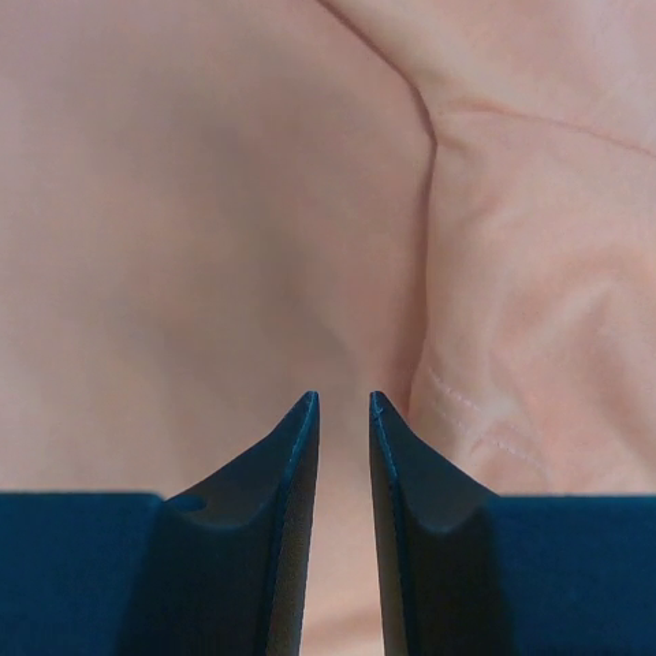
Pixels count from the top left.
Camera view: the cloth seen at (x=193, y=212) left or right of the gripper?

Left

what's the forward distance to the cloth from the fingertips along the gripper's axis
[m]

0.042 m

